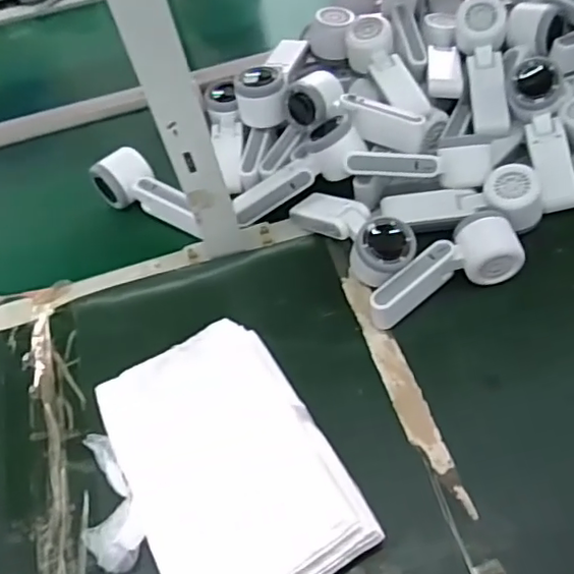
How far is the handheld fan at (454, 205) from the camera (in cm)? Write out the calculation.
Endpoints: (381, 201), (542, 202)
Physical size ≈ 17.3 cm
Apparent size = sqrt((542 - 381)^2 + (202 - 201)^2) = 161 px
Focal length ≈ 610 px
Depth = focal length * physical size / apparent size = 610 * 17.3 / 161 = 65.5 cm
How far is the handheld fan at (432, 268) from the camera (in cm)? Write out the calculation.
Endpoints: (369, 299), (518, 236)
Physical size ≈ 15.9 cm
Apparent size = sqrt((518 - 369)^2 + (299 - 236)^2) = 162 px
Depth = focal length * physical size / apparent size = 610 * 15.9 / 162 = 59.9 cm
